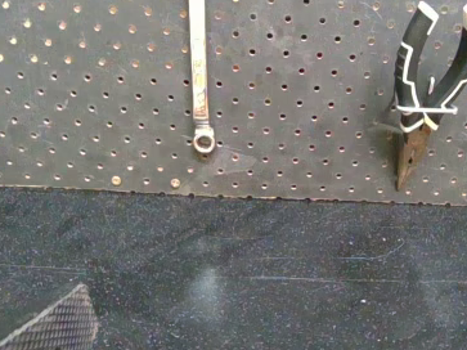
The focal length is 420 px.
required lateral move for the wrench at (x=197, y=37): left
the wrench at (x=197, y=37) distance along gripper axis: 9.8 in
